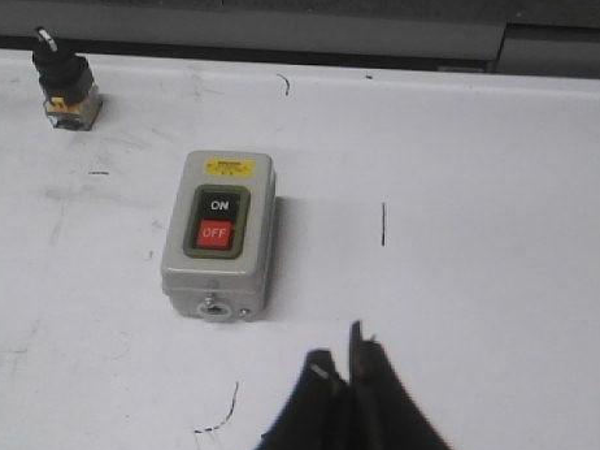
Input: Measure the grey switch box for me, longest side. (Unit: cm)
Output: Probably 10.6 centimetres.
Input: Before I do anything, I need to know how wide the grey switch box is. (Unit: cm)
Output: Around 5.9 centimetres, I'd say.
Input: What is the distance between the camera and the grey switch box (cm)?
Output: 36.2 centimetres or so.
